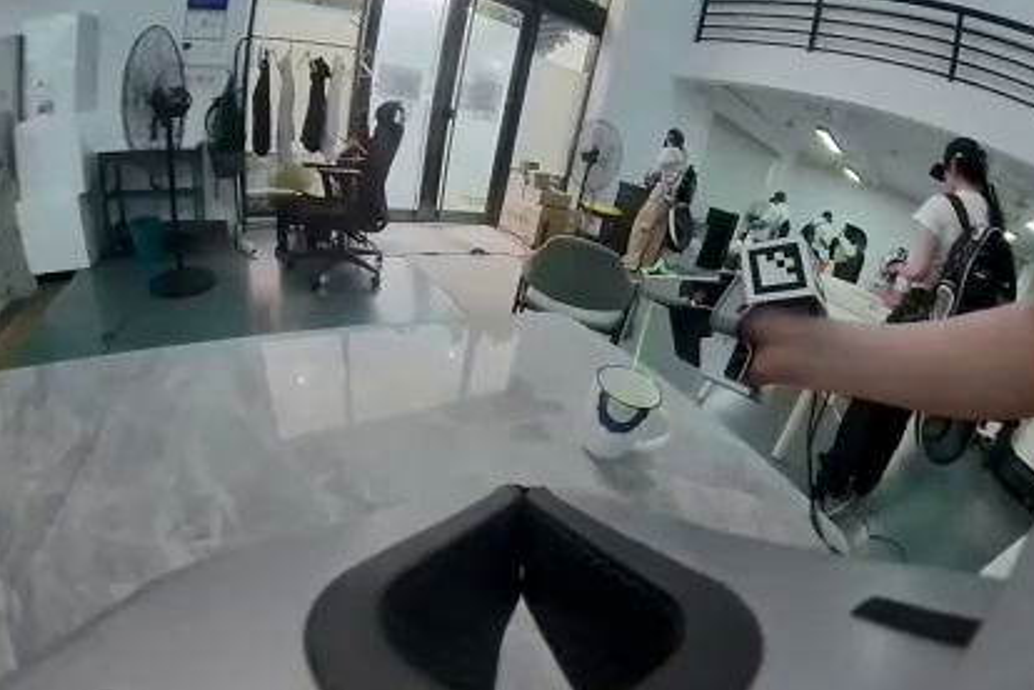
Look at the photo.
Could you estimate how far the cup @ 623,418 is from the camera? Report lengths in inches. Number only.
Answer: 14.9
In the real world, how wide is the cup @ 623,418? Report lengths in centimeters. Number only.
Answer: 8.9
